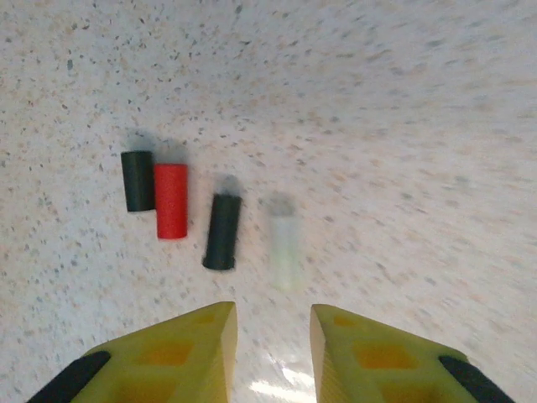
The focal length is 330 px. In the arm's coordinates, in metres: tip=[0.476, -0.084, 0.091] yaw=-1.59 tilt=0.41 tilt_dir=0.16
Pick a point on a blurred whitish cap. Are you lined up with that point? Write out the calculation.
Blurred whitish cap: pixel (284, 252)
Where the gripper would land: (285, 256)
Error right in the picture ≈ -0.001 m
Error up in the picture ≈ 0.002 m
Picture right, in the arm's axes = (cos(yaw), sin(yaw)) = (cos(-1.59), sin(-1.59)) = (-0.019, -1.000)
Picture up, in the arm's axes = (-sin(yaw), cos(yaw)) = (1.000, -0.019)
Move = error right × picture right + error up × picture up = -0.001 × (-0.019, -1.000) + 0.002 × (1.000, -0.019) = (0.002, 0.001) m
New position = tip + move = (0.476, -0.084) + (0.002, 0.001) = (0.478, -0.083) m
Length of the move = √(0.002² + 0.001²) = 0.002 m
Lined up (within 0.02 m)? 0.002 < 0.02, so yes
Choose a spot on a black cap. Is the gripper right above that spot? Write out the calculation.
Black cap: pixel (136, 181)
Where the gripper would land: (285, 256)
Error right in the picture ≈ -0.074 m
Error up in the picture ≈ 0.039 m
Picture right, in the arm's axes = (cos(yaw), sin(yaw)) = (cos(-1.59), sin(-1.59)) = (-0.019, -1.000)
Picture up, in the arm's axes = (-sin(yaw), cos(yaw)) = (1.000, -0.019)
Move = error right × picture right + error up × picture up = -0.074 × (-0.019, -1.000) + 0.039 × (1.000, -0.019) = (0.040, 0.073) m
New position = tip + move = (0.476, -0.084) + (0.040, 0.073) = (0.516, -0.011) m
Length of the move = √(0.040² + 0.073²) = 0.083 m
Lined up (within 0.02 m)? 0.083 ≥ 0.02, so no
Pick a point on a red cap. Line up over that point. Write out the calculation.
Red cap: pixel (171, 201)
Where the gripper would land: (285, 256)
Error right in the picture ≈ -0.056 m
Error up in the picture ≈ 0.030 m
Picture right, in the arm's axes = (cos(yaw), sin(yaw)) = (cos(-1.59), sin(-1.59)) = (-0.019, -1.000)
Picture up, in the arm's axes = (-sin(yaw), cos(yaw)) = (1.000, -0.019)
Move = error right × picture right + error up × picture up = -0.056 × (-0.019, -1.000) + 0.030 × (1.000, -0.019) = (0.031, 0.055) m
New position = tip + move = (0.476, -0.084) + (0.031, 0.055) = (0.507, -0.029) m
Length of the move = √(0.031² + 0.055²) = 0.063 m
Already lined up (within 0.02 m)? 0.063 ≥ 0.02, so no
